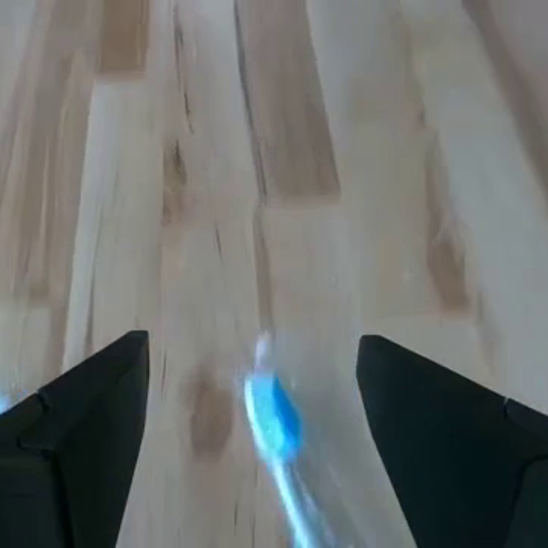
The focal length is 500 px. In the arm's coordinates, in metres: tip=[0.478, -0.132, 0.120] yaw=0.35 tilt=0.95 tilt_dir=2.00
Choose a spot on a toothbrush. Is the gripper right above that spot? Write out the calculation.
Toothbrush: at (271, 411)
Spot straight below the gripper: (262, 467)
Gap right in the image ≈ 0.004 m
Gap up in the image ≈ 0.021 m
Image right, in the arm's axes = (cos(yaw), sin(yaw)) = (cos(0.35), sin(0.35)) = (0.939, 0.343)
Image up, in the arm's axes = (-sin(yaw), cos(yaw)) = (-0.343, 0.939)
Move = gap right * image right + gap up * image up = 0.004 * (0.939, 0.343) + 0.021 * (-0.343, 0.939) = (-0.003, 0.021) m
Goal = tip + move = (0.478, -0.132) + (-0.003, 0.021) = (0.475, -0.111) m
Distance to move = sqrt((-0.003)^2 + 0.021^2) = 0.021 m
Lined up (within 0.02 m)? 0.021 >= 0.02, so no
